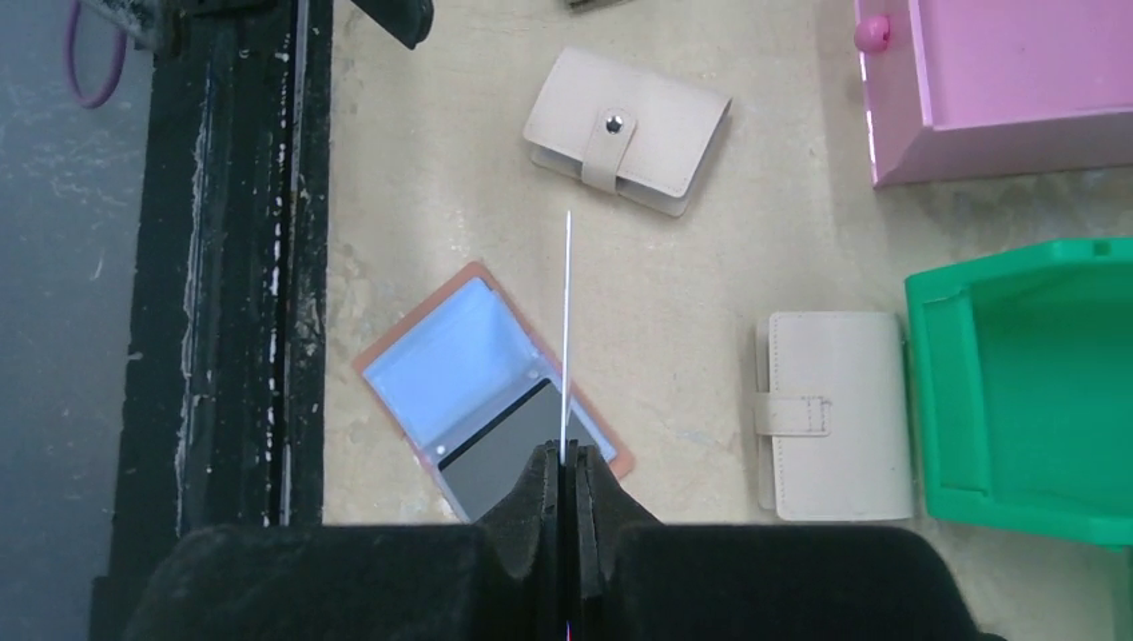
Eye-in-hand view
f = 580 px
Which side edge, right or left, could the card holder at (831, 419) reach only after the longer sideways trip?
A. left B. right

A

In a selfie-style mirrored version of this photo, is the card holder at (831, 419) on the right side?
A. yes B. no

B

